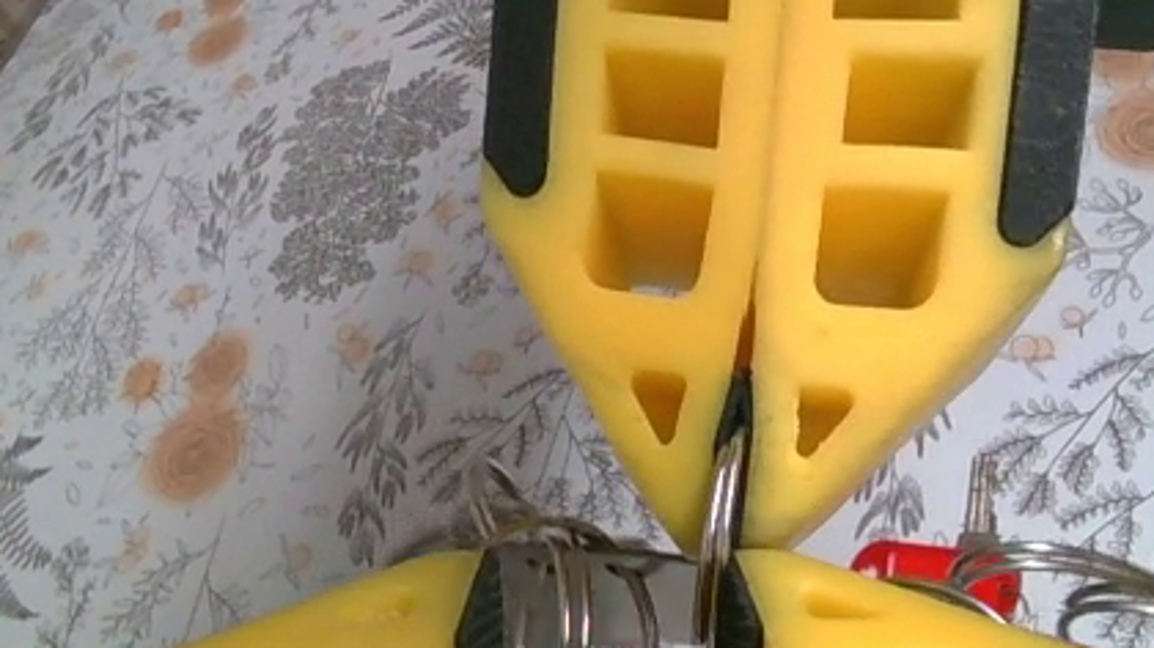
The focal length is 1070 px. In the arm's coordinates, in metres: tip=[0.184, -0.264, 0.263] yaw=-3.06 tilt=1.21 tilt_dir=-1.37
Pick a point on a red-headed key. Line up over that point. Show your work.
Red-headed key: pixel (905, 561)
Spot straight below the gripper: below the picture
Gap right in the picture ~ 0.017 m
Gap up in the picture ~ 0.103 m
Picture right, in the arm's axes = (cos(yaw), sin(yaw)) = (cos(-3.06), sin(-3.06)) = (-0.997, -0.082)
Picture up, in the arm's axes = (-sin(yaw), cos(yaw)) = (0.082, -0.997)
Move = gap right * picture right + gap up * picture up = 0.017 * (-0.997, -0.082) + 0.103 * (0.082, -0.997) = (-0.009, -0.104) m
Goal = tip + move = (0.184, -0.264) + (-0.009, -0.104) = (0.175, -0.368) m
Distance to move = sqrt((-0.009)**2 + (-0.104)**2) = 0.104 m
Lined up already (within 0.02 m)? 0.104 >= 0.02, so no
